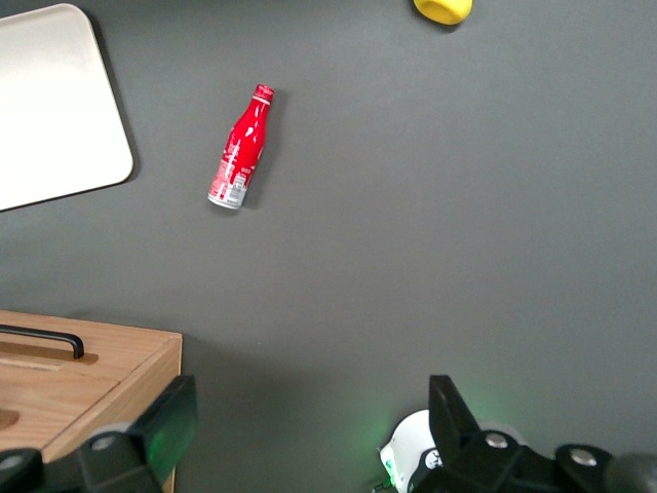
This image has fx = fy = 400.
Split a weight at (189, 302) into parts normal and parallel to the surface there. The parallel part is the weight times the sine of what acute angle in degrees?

about 0 degrees

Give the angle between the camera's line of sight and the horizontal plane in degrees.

about 81 degrees

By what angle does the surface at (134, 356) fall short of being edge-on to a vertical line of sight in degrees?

about 2 degrees

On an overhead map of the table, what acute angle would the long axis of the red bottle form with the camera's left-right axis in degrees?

about 68 degrees

